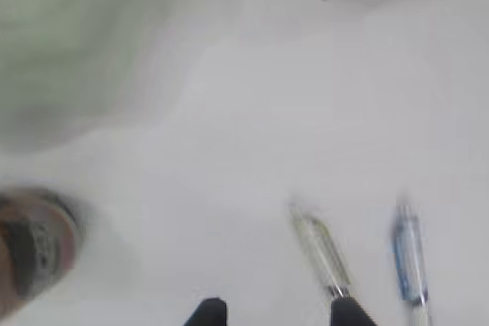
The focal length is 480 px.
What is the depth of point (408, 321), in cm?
28.8
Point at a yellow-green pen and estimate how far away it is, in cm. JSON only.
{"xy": [319, 253], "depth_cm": 27.3}
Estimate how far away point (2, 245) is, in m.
0.17
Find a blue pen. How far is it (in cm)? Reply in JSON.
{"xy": [410, 266], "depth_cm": 27.9}
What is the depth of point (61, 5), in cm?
25.6
